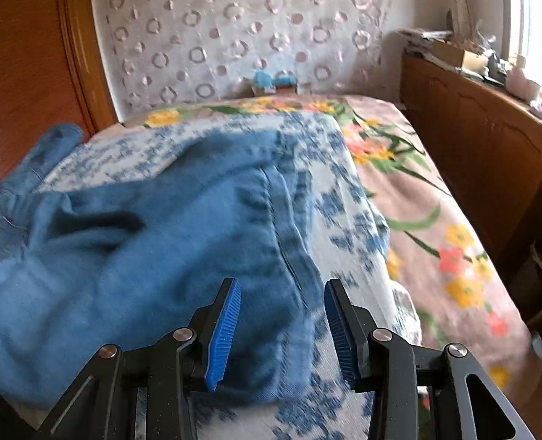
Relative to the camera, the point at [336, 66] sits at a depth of 166.6 centimetres.
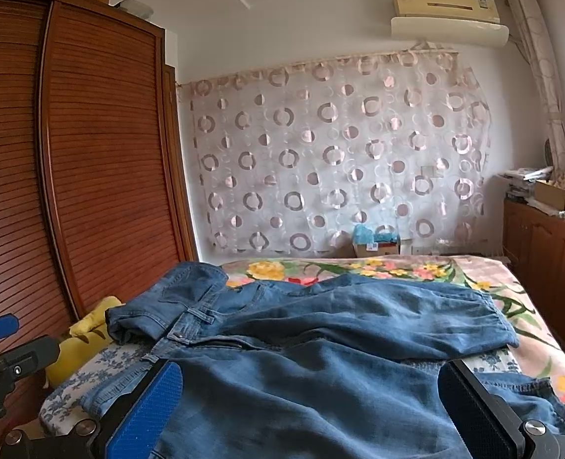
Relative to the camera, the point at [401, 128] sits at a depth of 194.2 centimetres.
